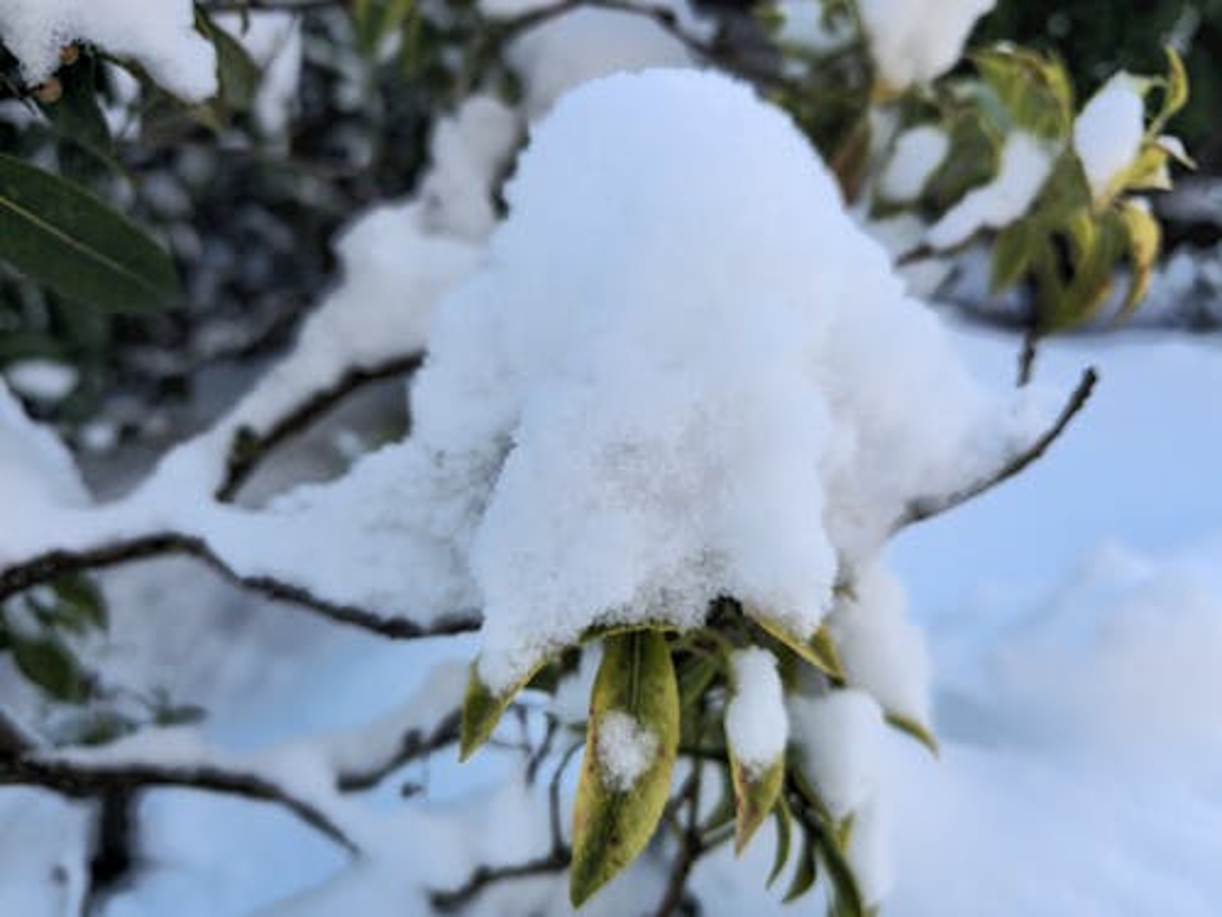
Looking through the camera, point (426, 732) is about 32.2 inches away.
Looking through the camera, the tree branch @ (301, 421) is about 32.8 inches away.
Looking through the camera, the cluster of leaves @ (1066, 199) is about 30.4 inches away.
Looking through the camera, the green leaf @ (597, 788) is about 22.0 inches away.
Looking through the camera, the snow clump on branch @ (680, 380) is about 22.2 inches away.
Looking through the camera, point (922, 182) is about 34.6 inches away.
